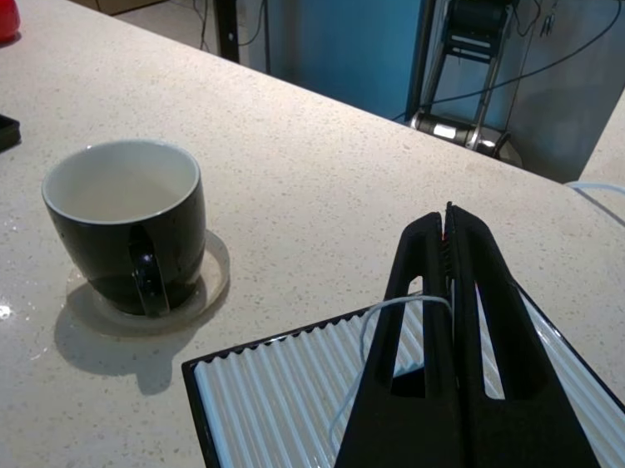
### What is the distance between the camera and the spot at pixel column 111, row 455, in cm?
32.1 centimeters

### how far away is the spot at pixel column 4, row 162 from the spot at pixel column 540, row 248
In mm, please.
492 millimeters

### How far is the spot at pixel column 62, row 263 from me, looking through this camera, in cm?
44.0 centimeters

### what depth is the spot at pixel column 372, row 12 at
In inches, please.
67.0 inches

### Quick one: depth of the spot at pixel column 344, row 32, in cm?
179.9 centimeters

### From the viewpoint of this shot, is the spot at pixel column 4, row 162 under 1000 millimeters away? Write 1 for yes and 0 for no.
1

